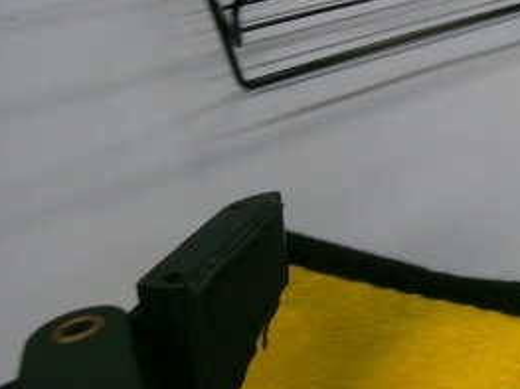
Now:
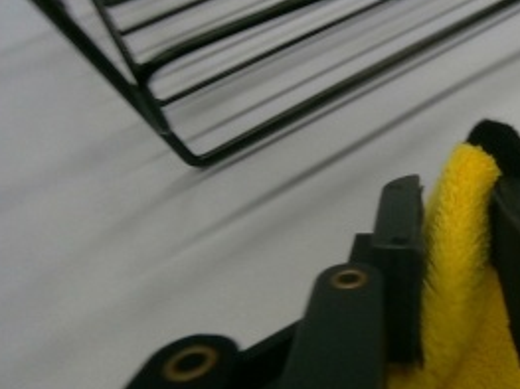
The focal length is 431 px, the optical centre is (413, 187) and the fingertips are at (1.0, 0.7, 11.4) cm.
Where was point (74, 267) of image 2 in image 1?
[146, 138]
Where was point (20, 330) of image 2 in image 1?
[104, 171]
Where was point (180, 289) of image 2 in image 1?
[221, 162]
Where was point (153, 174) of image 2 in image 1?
[213, 88]
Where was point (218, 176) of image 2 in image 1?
[258, 96]
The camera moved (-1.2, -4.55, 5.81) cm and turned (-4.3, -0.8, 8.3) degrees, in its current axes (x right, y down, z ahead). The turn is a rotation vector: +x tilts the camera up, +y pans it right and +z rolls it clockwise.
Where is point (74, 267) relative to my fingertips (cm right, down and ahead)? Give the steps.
Match in image 1: (146, 138)
Lens distortion: small
Without the rotation = (146, 138) rotated by (4.3, 0.8, -8.3) degrees = (146, 144)
Parallax in y = 144 − 267 = -123 px
Pixels from centre = 144 − 187 = -43 px
Depth = (focal length × move down − pixels from centre × move ahead) ÷ parallax = (431 × (-4.55) − (-43) × 5.81) ÷ (-123) = (-1961.05 − (-249.83)) ÷ (-123) = -1711.22 ÷ (-123) = 13.9 cm
Right of the camera ≈ -11.1 cm
Down from the camera ≈ 2.6 cm
Offset = (right, down, depth) − fingertips = (-11.1, 2.6, 13.9) − (1.0, 0.7, 11.4) = (-12.1, 1.9, 2.5) cm
Between the fingers? no
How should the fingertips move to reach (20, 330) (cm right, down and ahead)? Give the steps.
Match in image 1: (104, 171)
Lens distortion: small
Without the rotation = (104, 171) rotated by (4.3, 0.8, -8.3) degrees = (111, 183)
Parallax in y = 183 − 330 = -147 px
Pixels from centre = 183 − 187 = -4 px
Depth = (focal length × move down − pixels from centre × move ahead) ÷ parallax = (431 × (-4.55) − (-4) × 5.81) ÷ (-147) = (-1961.05 − (-23.24)) ÷ (-147) = -1937.81 ÷ (-147) = 13.2 cm
Right of the camera ≈ -12.2 cm
Down from the camera ≈ 4.4 cm
Offset = (right, down, depth) − fingertips = (-12.2, 4.4, 13.2) − (1.0, 0.7, 11.4) = (-13.2, 3.7, 1.8) cm
Between the fingers? no
